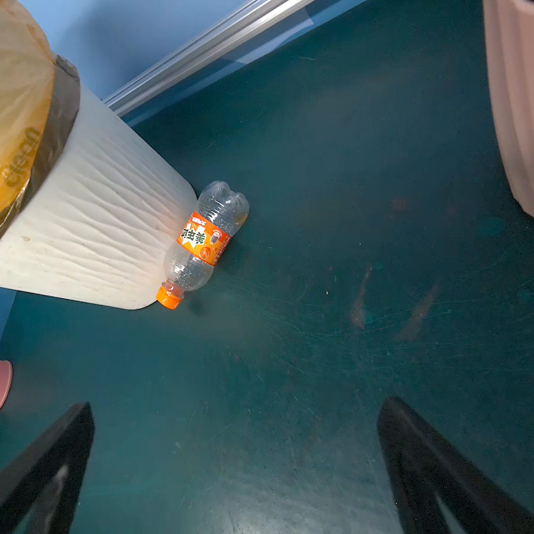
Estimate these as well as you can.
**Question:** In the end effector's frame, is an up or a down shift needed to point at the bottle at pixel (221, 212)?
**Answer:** Down.

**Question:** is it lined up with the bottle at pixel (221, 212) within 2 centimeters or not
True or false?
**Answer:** false

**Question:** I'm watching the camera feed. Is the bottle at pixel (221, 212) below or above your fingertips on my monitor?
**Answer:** Above.

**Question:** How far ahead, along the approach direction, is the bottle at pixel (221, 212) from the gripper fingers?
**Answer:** 10.5 inches.

